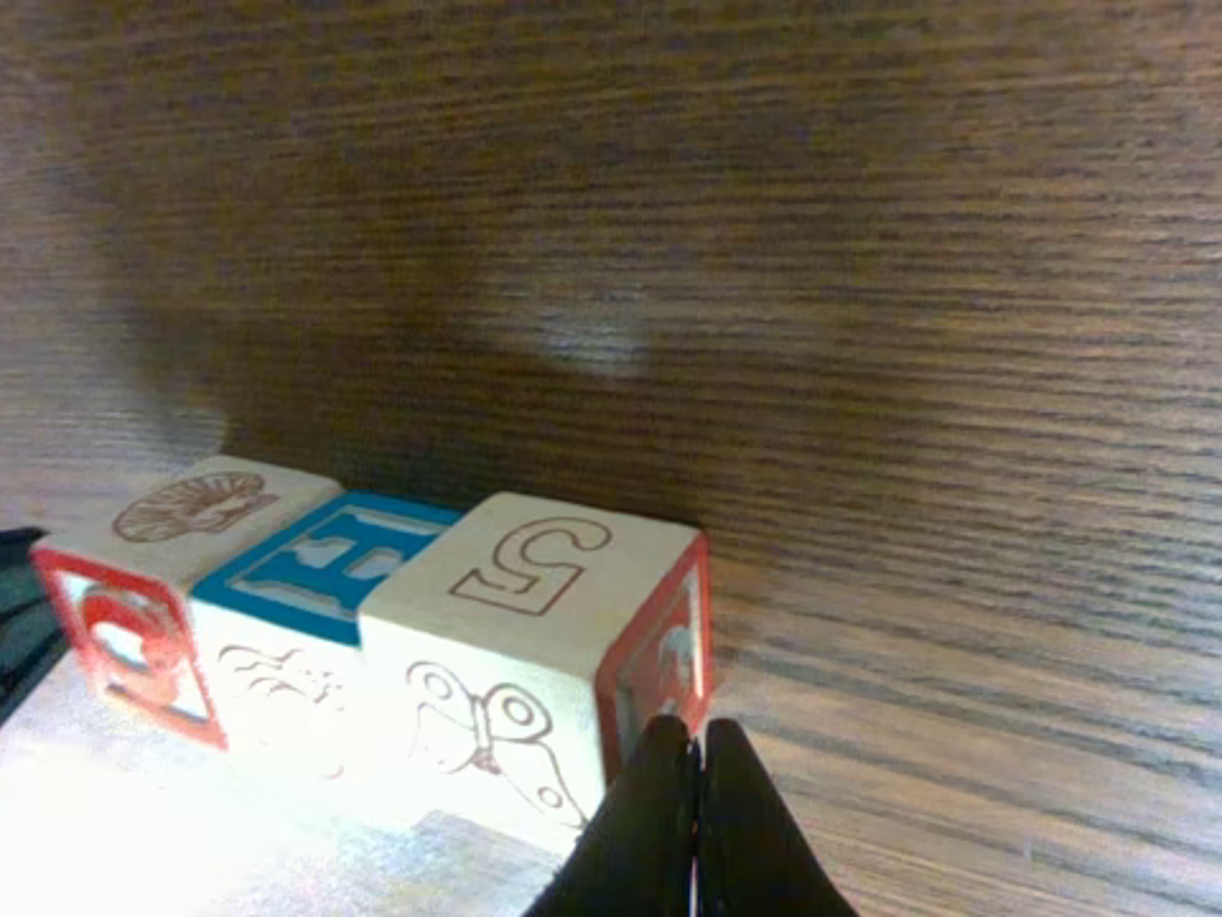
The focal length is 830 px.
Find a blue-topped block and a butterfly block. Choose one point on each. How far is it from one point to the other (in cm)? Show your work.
Blue-topped block: pixel (299, 582), depth ≈ 10.6 cm
Butterfly block: pixel (535, 625), depth ≈ 8.8 cm
Offset in the image plane ≈ 3.4 cm
Depth offset = 10.6 - 8.8 = 1.8 cm
Straight-line distance = √(offset in the image plane² + depth offset²) = √(3.4² + 1.8²) = 3.8 cm
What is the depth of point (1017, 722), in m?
0.099
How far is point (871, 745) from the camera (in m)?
0.110
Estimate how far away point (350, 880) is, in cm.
18.6
